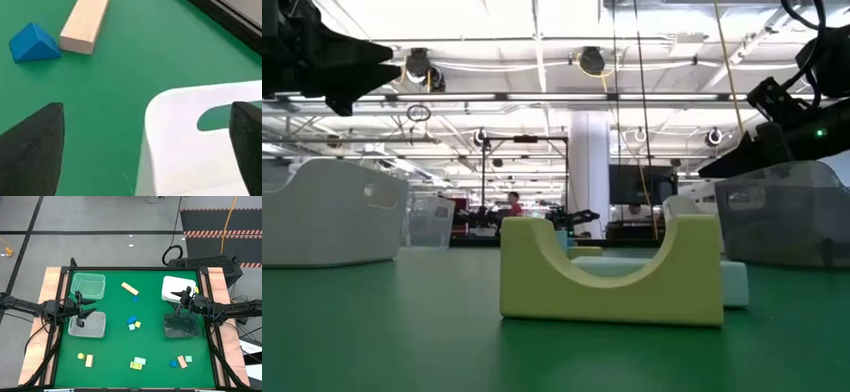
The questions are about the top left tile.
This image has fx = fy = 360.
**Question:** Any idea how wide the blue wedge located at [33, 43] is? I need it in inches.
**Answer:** approx. 1.5 inches

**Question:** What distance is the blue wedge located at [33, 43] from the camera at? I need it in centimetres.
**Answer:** approx. 28.8 centimetres

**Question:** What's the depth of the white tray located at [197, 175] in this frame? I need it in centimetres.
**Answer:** approx. 21.1 centimetres

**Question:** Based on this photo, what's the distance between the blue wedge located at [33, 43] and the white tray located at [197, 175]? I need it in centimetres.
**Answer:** approx. 15.8 centimetres

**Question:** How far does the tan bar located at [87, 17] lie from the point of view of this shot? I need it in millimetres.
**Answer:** approx. 340 millimetres

